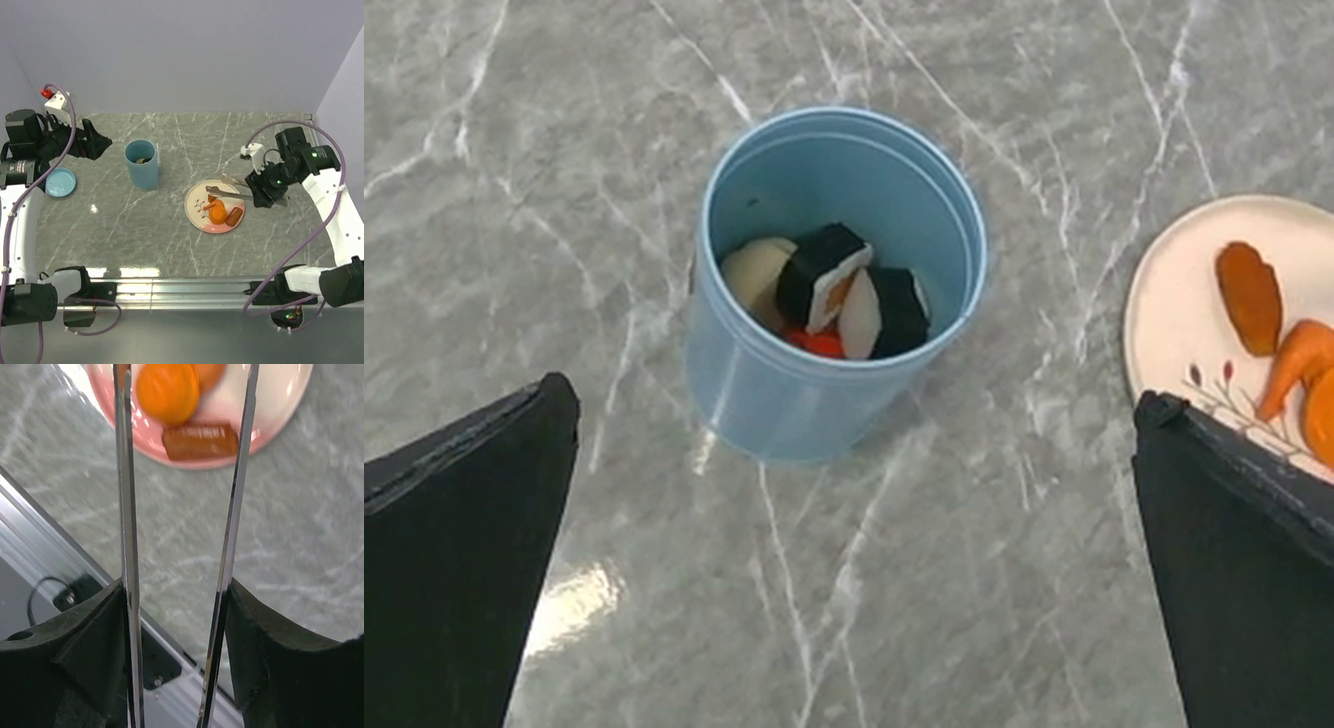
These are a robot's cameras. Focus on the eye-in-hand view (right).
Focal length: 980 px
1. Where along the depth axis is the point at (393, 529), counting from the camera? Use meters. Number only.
0.100
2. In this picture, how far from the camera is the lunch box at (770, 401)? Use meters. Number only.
0.396
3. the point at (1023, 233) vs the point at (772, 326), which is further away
point at (1023, 233)
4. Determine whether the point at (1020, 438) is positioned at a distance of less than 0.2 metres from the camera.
No.
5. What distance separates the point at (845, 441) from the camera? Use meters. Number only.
0.466
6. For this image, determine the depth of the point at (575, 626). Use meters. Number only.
0.443
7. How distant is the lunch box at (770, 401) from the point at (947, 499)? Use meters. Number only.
0.136
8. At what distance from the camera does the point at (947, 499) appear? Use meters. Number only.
0.493
